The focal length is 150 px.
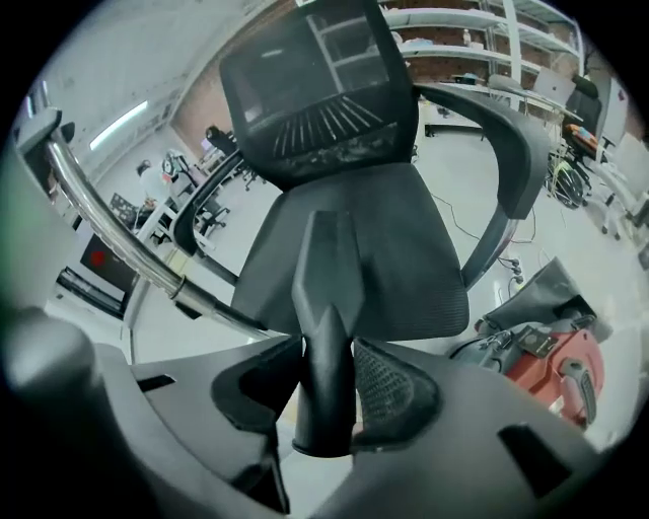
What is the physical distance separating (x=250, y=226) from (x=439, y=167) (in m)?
1.96

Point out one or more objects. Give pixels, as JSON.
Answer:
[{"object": "wand", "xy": [106, 239]}, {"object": "nozzle", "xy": [325, 313]}]

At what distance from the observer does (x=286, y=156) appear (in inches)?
15.59

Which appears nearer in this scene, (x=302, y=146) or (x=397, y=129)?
(x=397, y=129)

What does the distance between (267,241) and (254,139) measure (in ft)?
1.04

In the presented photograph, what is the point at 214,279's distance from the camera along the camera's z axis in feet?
4.39

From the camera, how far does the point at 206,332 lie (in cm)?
99.7

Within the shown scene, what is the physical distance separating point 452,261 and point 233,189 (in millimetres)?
3818

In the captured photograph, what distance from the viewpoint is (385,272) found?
0.25 m

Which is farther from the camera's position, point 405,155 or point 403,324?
point 405,155

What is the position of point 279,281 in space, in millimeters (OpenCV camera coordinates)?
(-104, 40, 311)

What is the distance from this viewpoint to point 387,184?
350mm

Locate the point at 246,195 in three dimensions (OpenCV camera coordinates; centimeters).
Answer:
(-134.5, -110.1, 222.0)

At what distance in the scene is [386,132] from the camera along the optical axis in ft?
0.96

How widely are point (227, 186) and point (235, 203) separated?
71.07 inches

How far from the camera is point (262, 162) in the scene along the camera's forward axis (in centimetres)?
40.7

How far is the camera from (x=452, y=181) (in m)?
0.91

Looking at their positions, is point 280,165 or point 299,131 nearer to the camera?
point 299,131
